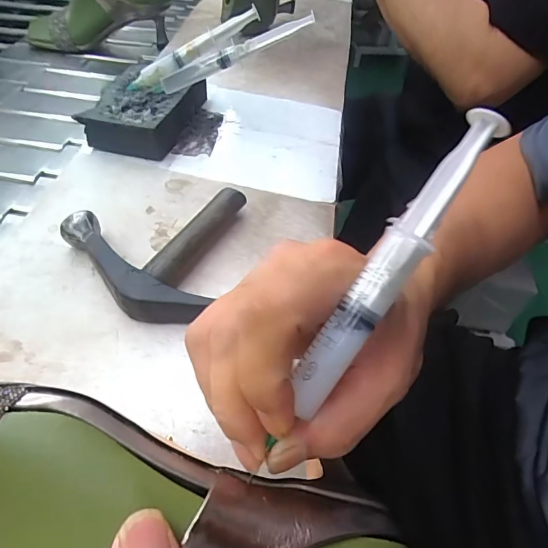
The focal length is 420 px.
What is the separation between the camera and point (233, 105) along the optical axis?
469 millimetres

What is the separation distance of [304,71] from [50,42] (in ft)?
1.416

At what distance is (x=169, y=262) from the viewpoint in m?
0.288

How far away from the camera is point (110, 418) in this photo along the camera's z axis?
0.160 m

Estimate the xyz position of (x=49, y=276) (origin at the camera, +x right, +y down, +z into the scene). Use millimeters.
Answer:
(-163, 2, 298)

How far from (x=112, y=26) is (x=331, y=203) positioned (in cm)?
52.9

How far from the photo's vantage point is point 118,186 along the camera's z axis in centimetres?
36.1

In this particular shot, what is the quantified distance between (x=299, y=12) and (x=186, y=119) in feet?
1.295

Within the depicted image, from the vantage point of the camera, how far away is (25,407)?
150 mm

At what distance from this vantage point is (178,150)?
0.410m

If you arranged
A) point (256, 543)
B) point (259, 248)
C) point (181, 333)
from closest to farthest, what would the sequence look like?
1. point (256, 543)
2. point (181, 333)
3. point (259, 248)

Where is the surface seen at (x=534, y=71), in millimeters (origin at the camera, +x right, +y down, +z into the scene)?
(294, -230, 483)

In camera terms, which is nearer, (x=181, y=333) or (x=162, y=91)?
(x=181, y=333)

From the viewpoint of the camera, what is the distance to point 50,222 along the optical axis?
1.084 feet

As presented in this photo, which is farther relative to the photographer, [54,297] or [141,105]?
[141,105]

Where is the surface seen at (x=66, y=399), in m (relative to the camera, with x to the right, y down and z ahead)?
(-0.079, 0.048, 0.158)

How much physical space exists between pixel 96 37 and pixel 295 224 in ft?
1.889

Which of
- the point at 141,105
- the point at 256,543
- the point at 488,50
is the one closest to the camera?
the point at 256,543

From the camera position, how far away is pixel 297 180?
391mm

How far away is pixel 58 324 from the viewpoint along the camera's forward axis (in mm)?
273

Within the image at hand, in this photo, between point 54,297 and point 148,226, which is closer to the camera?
point 54,297

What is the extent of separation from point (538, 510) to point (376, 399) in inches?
8.35

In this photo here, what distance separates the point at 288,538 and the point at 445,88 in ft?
1.770
